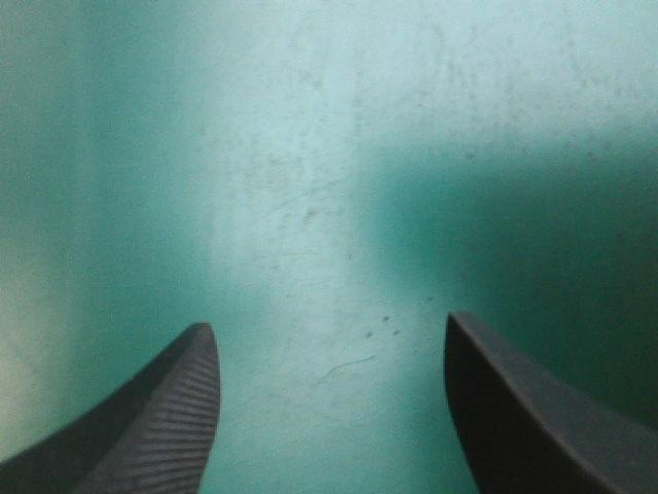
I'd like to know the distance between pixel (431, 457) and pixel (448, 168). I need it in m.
0.172 m.
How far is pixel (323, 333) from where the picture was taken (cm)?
28.8 cm.
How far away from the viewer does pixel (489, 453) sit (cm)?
9.5 cm.
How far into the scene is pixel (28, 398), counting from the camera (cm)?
23.9 cm.
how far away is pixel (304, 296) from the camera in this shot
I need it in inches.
11.2 in.
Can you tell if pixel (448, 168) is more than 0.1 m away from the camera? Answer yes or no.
Yes.
